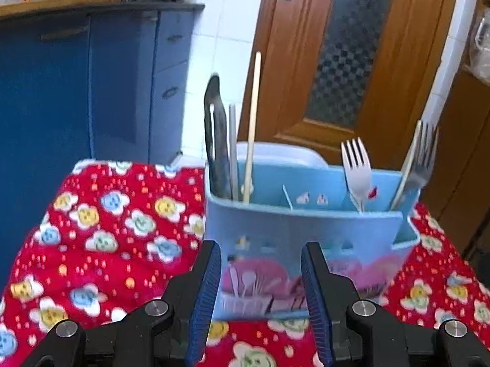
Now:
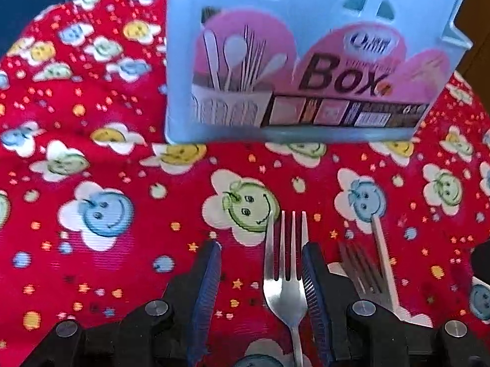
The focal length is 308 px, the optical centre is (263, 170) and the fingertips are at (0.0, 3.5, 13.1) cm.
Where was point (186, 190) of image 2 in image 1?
[217, 356]
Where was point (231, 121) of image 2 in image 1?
[246, 312]
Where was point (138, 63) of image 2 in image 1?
[171, 244]
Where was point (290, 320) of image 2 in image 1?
out of view
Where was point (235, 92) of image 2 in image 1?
[249, 297]
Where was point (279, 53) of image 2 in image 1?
[276, 277]
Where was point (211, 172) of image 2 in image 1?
[233, 344]
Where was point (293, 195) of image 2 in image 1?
[285, 358]
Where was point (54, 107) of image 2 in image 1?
[108, 276]
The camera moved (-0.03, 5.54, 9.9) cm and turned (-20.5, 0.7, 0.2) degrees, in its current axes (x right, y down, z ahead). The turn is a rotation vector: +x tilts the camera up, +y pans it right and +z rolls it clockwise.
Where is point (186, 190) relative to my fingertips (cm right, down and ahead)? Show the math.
In image 1: (217, 356)
Lens distortion: too large to triangulate
Estimated depth ≈ 15.2 cm
Right of the camera = (x - centre x) · depth / focal length = (186 - 263) · 15.2 / 308 = -3.8 cm
Down from the camera = (y - centre y) · depth / focal length = (190 - 170) · 15.2 / 308 = 1.0 cm
From the fingertips = (right, down, depth) - fingertips = (-3.8, 1.0, 15.2) - (0.0, 3.5, 13.1) = (-3.8, -2.5, 2.1) cm
Would closing now pinch that exact spot? no
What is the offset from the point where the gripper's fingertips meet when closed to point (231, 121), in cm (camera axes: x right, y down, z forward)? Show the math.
In image 1: (246, 312)
Lens distortion: too large to triangulate
Estimated depth ≈ 17.2 cm
Right of the camera = (x - centre x) · depth / focal length = (231 - 263) · 17.2 / 308 = -1.8 cm
Down from the camera = (y - centre y) · depth / focal length = (121 - 170) · 17.2 / 308 = -2.7 cm
From the fingertips = (right, down, depth) - fingertips = (-1.8, -2.7, 17.2) - (0.0, 3.5, 13.1) = (-1.8, -6.2, 4.1) cm
Would closing now pinch that exact spot? no
